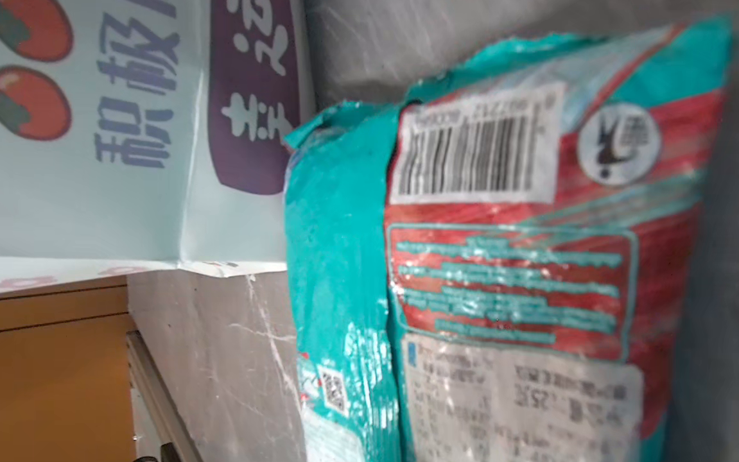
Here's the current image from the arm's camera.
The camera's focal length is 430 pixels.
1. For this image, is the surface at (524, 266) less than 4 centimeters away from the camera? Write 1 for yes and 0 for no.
0
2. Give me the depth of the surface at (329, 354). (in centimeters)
10.9 centimeters
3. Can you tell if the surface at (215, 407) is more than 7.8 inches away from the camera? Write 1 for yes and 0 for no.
1
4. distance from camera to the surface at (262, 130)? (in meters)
0.153 meters
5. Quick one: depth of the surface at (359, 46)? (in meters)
0.157 meters
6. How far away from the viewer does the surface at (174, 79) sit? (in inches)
5.3 inches
